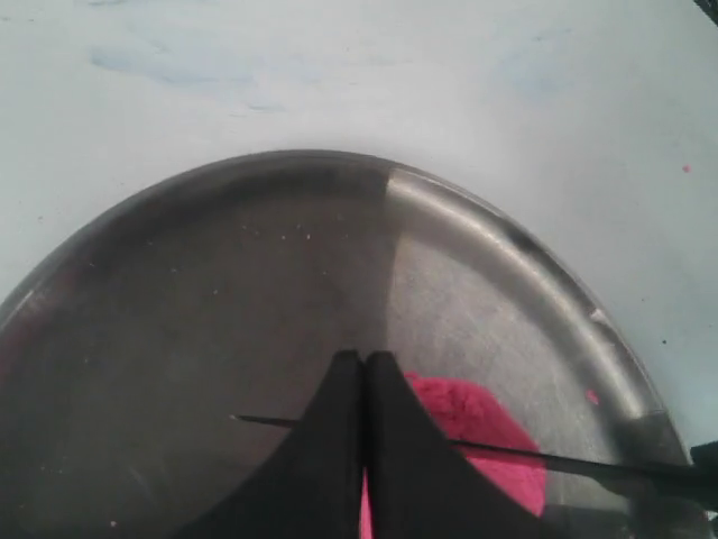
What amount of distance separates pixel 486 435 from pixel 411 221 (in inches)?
3.80

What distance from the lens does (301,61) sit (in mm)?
268

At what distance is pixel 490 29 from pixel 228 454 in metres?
0.305

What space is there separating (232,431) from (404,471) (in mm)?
110

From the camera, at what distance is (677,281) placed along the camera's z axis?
1.025ft

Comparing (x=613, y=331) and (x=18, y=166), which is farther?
(x=613, y=331)

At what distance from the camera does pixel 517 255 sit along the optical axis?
25.0 centimetres

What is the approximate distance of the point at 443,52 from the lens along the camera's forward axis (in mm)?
324

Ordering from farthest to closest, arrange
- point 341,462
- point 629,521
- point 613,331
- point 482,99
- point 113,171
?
point 482,99, point 613,331, point 629,521, point 113,171, point 341,462

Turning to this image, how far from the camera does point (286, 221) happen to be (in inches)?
8.40

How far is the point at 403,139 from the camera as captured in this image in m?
0.270

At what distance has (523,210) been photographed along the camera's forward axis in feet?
0.928

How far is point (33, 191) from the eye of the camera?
0.180 metres

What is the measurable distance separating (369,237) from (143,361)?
10.0cm

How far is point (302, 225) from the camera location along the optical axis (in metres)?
0.217

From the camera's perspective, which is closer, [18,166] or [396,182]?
[18,166]

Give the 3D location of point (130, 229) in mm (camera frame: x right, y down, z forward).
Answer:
(-72, -5, 177)

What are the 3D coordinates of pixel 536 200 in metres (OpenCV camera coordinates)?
(0.094, -0.023, 0.292)

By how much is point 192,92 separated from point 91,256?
0.299 feet

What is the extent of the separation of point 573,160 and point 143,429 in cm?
27.0

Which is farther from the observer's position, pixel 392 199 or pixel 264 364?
pixel 392 199

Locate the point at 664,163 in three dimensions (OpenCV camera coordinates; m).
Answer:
(0.203, -0.054, 0.369)

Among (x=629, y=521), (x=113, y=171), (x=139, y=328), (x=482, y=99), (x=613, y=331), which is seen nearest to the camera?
(x=139, y=328)
